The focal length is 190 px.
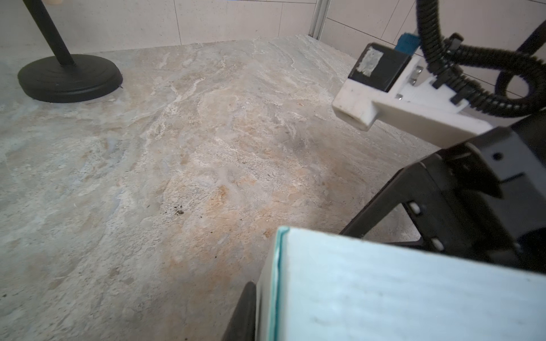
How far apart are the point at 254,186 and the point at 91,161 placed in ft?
0.57

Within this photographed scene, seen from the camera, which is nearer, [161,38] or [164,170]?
[164,170]

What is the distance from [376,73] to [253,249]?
0.15 m

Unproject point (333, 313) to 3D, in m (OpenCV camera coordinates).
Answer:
(0.017, 0.030, 0.047)

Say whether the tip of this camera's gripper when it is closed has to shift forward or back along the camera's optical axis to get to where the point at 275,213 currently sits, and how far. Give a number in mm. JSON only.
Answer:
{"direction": "forward", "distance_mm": 99}

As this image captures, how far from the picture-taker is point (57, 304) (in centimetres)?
12.6

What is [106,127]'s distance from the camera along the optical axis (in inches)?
9.31

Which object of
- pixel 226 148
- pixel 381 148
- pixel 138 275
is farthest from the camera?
pixel 381 148

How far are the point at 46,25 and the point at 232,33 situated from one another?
0.39 meters

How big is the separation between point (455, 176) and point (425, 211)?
0.072 feet

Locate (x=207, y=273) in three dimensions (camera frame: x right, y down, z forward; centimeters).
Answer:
(-4.4, 6.8, 15.1)

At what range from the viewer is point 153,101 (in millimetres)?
285

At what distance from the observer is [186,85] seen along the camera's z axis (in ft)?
1.07

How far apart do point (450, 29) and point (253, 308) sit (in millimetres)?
677

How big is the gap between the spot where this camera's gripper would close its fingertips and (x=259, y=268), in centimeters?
6.6

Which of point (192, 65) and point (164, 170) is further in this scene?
point (192, 65)

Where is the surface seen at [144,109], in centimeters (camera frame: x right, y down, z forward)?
(-16.7, -9.4, 26.9)

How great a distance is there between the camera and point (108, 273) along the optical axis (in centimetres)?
14.1

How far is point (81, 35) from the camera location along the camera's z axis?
353mm

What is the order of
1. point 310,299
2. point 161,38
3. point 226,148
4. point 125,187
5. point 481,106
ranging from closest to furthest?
point 310,299 → point 481,106 → point 125,187 → point 226,148 → point 161,38

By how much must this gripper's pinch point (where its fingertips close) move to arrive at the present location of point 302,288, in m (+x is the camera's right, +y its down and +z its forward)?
(0.011, -0.025, -0.045)

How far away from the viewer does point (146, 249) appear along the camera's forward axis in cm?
15.5

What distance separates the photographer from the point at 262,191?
0.681ft

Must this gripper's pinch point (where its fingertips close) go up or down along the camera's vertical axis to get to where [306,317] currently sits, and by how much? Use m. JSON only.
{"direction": "up", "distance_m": 0.020}

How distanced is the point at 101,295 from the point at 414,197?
0.21 meters

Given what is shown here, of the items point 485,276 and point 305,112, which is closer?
point 485,276

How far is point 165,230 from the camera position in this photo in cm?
16.7
